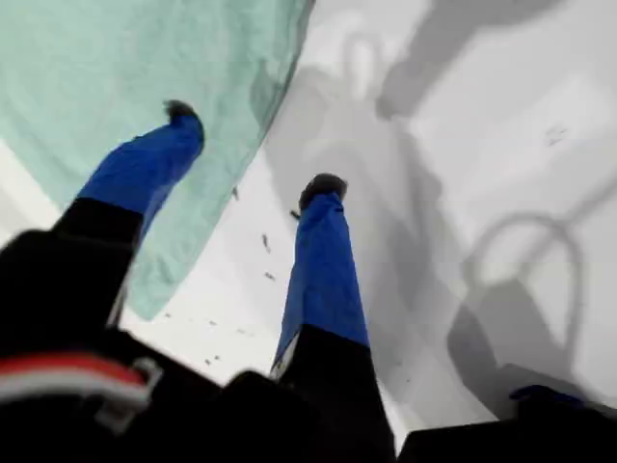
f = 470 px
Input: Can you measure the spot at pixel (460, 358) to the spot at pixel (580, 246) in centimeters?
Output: 7.8
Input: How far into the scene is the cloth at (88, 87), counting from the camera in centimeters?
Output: 27.4
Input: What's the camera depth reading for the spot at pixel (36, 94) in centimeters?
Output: 29.8
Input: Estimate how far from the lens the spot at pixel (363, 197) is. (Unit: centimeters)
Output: 22.3
